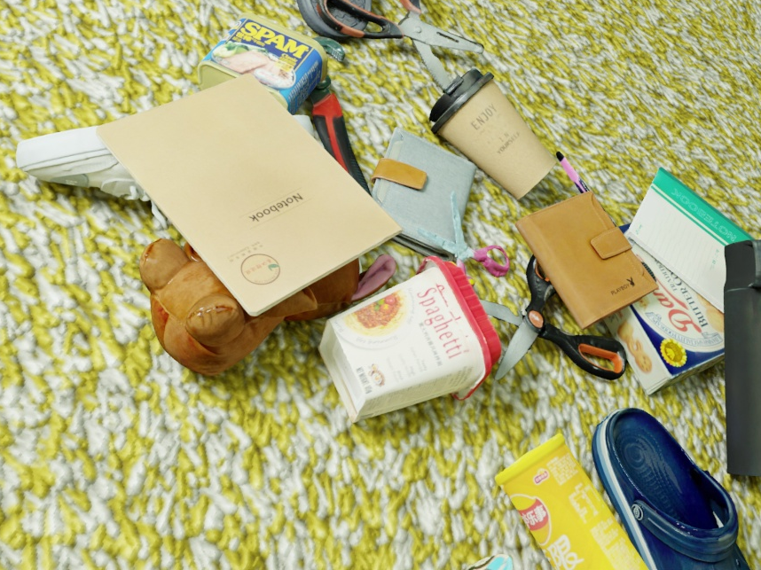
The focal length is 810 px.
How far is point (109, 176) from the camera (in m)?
0.661
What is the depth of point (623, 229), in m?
0.895
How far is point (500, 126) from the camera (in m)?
0.857
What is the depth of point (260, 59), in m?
0.782
